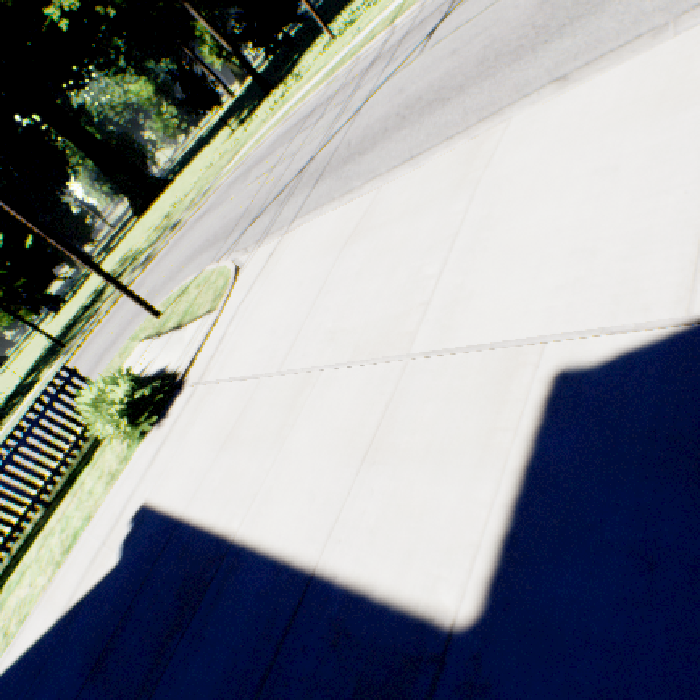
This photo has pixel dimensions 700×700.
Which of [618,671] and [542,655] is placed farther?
[542,655]

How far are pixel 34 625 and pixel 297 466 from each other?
482 centimetres

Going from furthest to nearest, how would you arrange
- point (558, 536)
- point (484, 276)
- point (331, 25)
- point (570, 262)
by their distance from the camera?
1. point (331, 25)
2. point (484, 276)
3. point (570, 262)
4. point (558, 536)

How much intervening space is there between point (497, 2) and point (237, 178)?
11.8m

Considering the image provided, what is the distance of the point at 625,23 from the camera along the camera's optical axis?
5.41 m

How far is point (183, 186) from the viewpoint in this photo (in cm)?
3686

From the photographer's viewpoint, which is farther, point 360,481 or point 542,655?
point 360,481

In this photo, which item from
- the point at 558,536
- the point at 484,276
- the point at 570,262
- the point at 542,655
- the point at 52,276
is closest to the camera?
the point at 542,655

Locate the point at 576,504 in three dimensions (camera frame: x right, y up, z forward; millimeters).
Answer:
(1141, -781, 2562)

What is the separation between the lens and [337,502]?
3853 mm

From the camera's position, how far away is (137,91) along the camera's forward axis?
78790 millimetres

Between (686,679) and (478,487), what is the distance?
135 cm

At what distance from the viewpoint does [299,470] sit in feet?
14.7

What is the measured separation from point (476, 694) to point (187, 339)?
27.2ft

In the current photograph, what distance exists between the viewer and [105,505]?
741 cm

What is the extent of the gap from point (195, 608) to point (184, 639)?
9.5 inches

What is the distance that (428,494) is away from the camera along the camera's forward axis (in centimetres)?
328

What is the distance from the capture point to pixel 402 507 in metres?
3.37

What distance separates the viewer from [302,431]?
4860 millimetres

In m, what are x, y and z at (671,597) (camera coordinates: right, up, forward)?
(1.30, -1.01, 2.04)

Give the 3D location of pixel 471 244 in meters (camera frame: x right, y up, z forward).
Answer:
(1.11, 0.95, 4.75)

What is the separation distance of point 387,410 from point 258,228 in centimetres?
833

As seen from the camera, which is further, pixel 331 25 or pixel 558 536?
pixel 331 25
